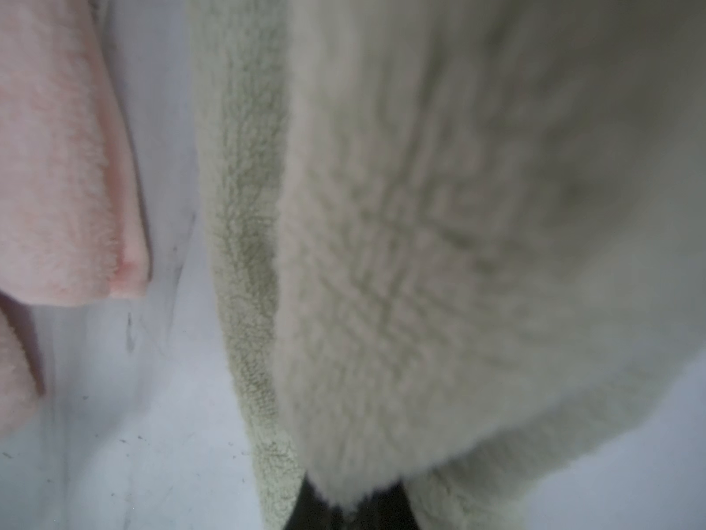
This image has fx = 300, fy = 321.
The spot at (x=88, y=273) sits 0.098 metres from the camera.
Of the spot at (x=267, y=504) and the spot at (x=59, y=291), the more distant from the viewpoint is the spot at (x=267, y=504).
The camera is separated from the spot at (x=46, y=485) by 0.140 metres.
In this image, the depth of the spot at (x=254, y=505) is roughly 0.130 metres.
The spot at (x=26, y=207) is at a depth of 0.084 metres.
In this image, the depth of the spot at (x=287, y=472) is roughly 0.114 metres.
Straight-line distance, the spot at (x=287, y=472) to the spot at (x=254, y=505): 0.034 metres.
